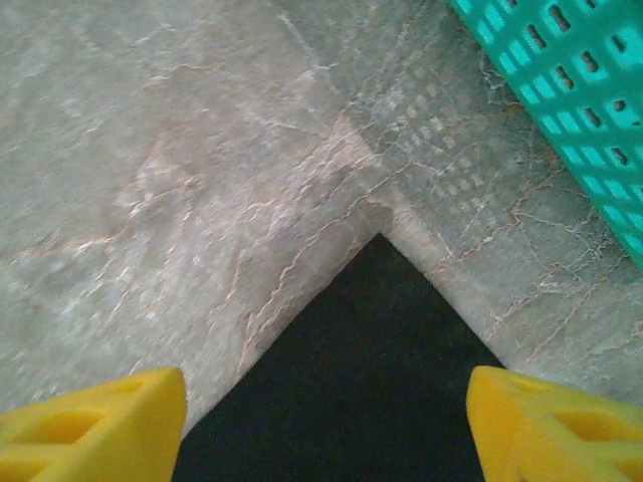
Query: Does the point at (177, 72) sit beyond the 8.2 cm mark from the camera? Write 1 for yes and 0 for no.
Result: 1
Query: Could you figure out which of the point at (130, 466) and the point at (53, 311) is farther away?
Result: It would be the point at (53, 311).
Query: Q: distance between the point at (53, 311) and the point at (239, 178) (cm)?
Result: Best guess: 8.7 cm.
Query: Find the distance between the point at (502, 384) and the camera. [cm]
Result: Around 7.9 cm.
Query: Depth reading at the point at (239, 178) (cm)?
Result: About 13.7 cm.
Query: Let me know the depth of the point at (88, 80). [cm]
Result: It's about 13.7 cm away.
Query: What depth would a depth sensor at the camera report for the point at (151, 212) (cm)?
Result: About 14.0 cm.
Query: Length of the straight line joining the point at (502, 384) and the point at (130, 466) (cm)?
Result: It comes to 7.2 cm.
